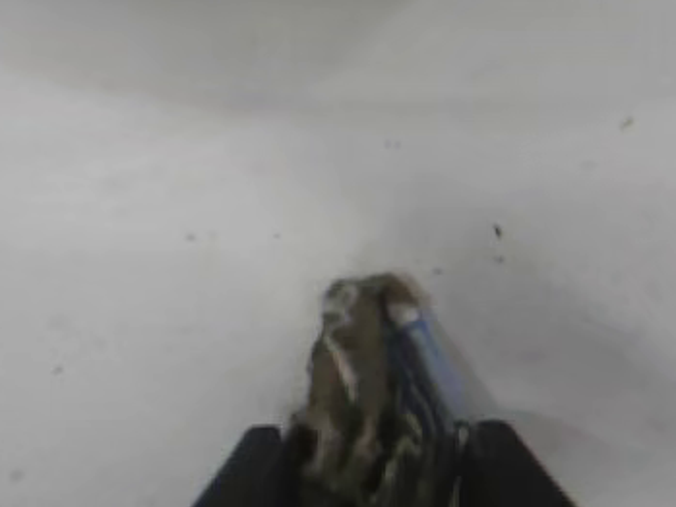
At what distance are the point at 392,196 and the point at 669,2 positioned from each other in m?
0.042

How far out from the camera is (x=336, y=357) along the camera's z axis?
0.111m

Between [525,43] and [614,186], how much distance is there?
0.070ft

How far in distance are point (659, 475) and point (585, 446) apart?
1.0cm

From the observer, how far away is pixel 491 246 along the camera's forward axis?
0.399ft

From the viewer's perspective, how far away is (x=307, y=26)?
121 mm

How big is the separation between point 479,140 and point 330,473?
0.148 ft

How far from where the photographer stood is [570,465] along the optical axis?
124mm

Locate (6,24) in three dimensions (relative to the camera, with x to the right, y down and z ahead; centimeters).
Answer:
(-4.2, -2.9, 12.4)

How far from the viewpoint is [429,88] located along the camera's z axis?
120mm

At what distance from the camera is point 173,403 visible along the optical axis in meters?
0.128

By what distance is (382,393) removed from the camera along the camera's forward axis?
11.1 centimetres

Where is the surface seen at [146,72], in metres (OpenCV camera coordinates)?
(-0.025, -0.023, 0.123)

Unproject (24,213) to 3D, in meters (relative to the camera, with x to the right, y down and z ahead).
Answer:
(-0.041, -0.005, 0.127)

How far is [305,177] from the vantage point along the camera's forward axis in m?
0.123

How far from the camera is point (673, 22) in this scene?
0.116 meters

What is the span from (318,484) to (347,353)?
0.051ft
